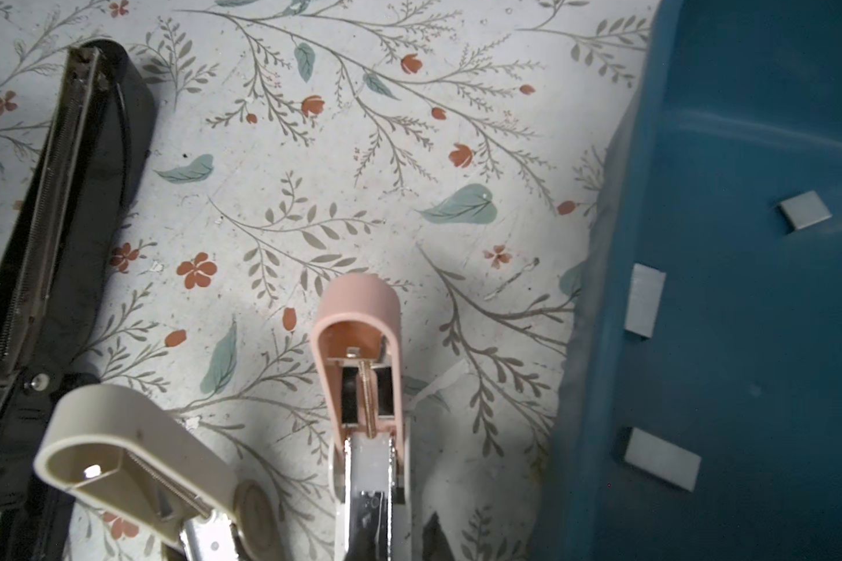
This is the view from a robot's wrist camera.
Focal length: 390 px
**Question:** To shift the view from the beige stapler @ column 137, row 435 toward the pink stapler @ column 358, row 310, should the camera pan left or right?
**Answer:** Right.

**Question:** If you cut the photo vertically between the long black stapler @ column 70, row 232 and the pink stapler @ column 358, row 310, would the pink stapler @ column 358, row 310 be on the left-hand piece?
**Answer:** No.

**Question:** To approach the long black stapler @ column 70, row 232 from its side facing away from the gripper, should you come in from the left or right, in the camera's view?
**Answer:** Left.

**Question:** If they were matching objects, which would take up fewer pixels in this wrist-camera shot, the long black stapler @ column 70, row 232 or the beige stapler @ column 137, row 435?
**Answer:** The long black stapler.

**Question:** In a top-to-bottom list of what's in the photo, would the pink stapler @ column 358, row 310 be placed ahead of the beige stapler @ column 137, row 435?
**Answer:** Yes.

